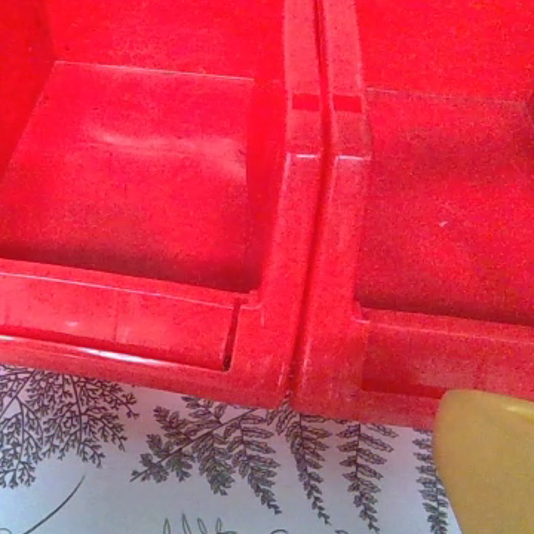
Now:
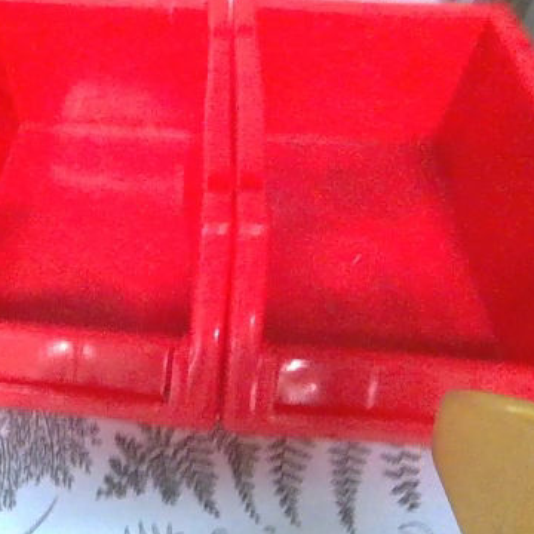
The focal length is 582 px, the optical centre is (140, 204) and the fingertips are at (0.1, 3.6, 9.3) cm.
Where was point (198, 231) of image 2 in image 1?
[278, 163]
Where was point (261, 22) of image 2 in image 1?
out of view
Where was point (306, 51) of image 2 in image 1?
out of view
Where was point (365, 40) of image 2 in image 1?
out of view
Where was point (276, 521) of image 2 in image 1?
[350, 524]
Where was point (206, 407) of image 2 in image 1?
[277, 378]
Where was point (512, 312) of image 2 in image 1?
out of view
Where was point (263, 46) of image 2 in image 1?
out of view
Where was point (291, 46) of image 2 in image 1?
out of view
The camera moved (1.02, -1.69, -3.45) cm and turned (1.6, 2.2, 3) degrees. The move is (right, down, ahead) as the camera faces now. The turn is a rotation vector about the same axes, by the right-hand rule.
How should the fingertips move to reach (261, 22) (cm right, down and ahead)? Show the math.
In image 1: out of view, so can't triangulate
Depth ≈ 25.8 cm
Right of the camera = (x − centre x) × depth ÷ focal length = (261 − 140) × 25.8 ÷ 582 = 5.4 cm
Down from the camera = (y − centre y) × depth ÷ focal length = (22 − 204) × 25.8 ÷ 582 = -8.1 cm
From the fingertips = (right, down, depth) − fingertips = (5.4, -8.1, 25.8) − (0.1, 3.6, 9.3) = (5.3, -11.7, 16.5) cm
Between the fingers? no
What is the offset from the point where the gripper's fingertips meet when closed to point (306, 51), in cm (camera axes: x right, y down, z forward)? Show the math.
In image 1: out of view, so can't triangulate
Depth ≈ 26.8 cm
Right of the camera = (x − centre x) × depth ÷ focal length = (306 − 140) × 26.8 ÷ 582 = 7.6 cm
Down from the camera = (y − centre y) × depth ÷ focal length = (51 − 204) × 26.8 ÷ 582 = -7.0 cm
From the fingertips = (right, down, depth) − fingertips = (7.6, -7.0, 26.8) − (0.1, 3.6, 9.3) = (7.5, -10.6, 17.5) cm
Between the fingers? no
